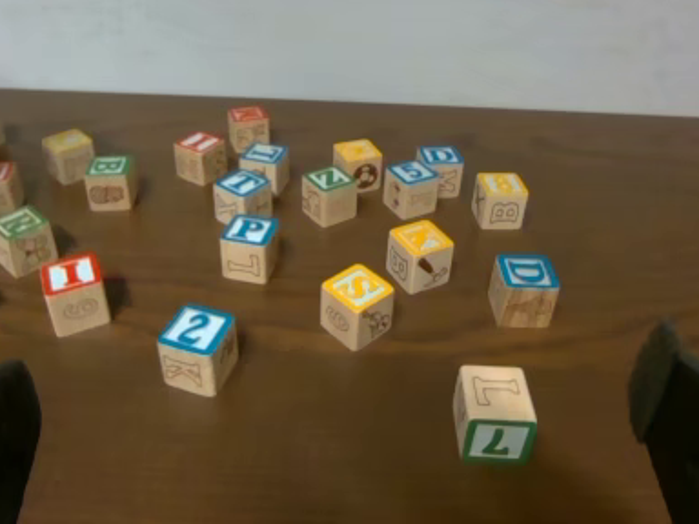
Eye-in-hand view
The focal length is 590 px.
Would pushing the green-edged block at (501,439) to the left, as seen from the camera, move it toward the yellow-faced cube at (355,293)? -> yes
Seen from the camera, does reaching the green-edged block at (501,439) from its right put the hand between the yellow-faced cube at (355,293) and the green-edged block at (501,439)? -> no
